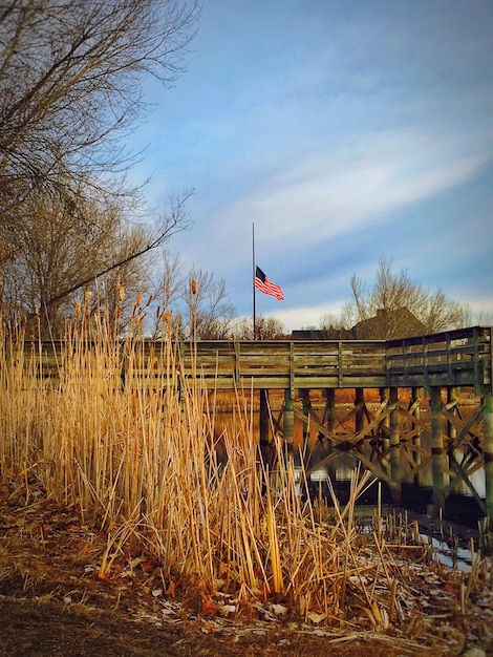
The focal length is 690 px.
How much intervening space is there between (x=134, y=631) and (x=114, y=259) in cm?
1276

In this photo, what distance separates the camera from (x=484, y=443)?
1183 centimetres

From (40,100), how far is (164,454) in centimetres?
404

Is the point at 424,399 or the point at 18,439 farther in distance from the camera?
the point at 424,399

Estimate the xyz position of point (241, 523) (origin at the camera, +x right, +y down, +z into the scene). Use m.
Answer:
(-0.03, 1.04, 3.64)

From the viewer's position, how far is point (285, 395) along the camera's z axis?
14477 millimetres

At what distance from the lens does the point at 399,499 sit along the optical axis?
9.83 metres

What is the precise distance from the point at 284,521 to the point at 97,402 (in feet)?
5.43

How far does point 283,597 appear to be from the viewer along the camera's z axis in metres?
3.61

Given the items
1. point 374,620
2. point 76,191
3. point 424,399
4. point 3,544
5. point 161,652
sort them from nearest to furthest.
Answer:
point 161,652
point 374,620
point 3,544
point 76,191
point 424,399

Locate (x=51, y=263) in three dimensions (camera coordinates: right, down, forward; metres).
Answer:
(-4.66, -1.54, 16.41)

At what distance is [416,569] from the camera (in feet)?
15.7

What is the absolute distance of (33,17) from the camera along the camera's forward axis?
527cm

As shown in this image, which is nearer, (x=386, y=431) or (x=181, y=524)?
(x=181, y=524)

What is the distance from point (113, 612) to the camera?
325cm

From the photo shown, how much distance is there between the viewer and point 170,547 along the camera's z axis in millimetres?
3814

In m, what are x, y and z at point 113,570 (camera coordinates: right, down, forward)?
(-0.74, 1.35, 3.83)

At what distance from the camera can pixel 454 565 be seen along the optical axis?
5188 millimetres

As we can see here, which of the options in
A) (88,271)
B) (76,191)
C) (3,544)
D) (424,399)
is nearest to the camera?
(3,544)

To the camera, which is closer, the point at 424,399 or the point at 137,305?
the point at 137,305

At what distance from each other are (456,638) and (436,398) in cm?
1027

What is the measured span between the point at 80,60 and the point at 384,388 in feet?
38.1

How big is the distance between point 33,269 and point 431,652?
14319mm
